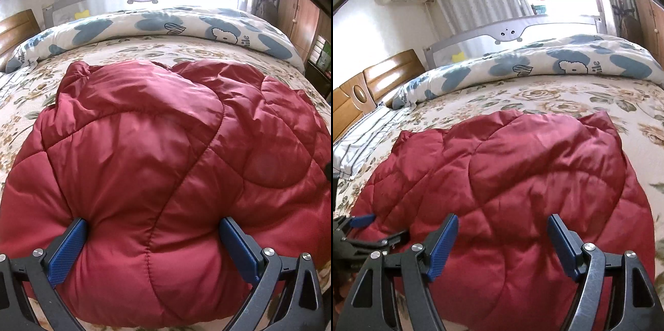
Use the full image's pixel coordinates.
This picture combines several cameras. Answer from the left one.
Operator: Need the camera-distance difference: point (205, 121) minus point (88, 261).
Robot: It's 3.4 centimeters deeper.
Operator: Compare point (159, 113) with point (160, 247): which one is closer to the camera?
Robot: Point (160, 247) is closer to the camera.
Operator: Say how far the red quilted jacket located at (165, 165) is from point (205, 121).
Robot: That's roughly 4.9 centimeters.
Operator: Point (92, 280) or point (56, 81): which one is nearer the camera?
Robot: Point (92, 280) is closer to the camera.
Operator: Say the depth of the red quilted jacket located at (165, 165).
Robot: Somewhere near 10.3 centimeters.
Operator: Point (217, 146) — depth?
Robot: Looks like 11.2 centimeters.
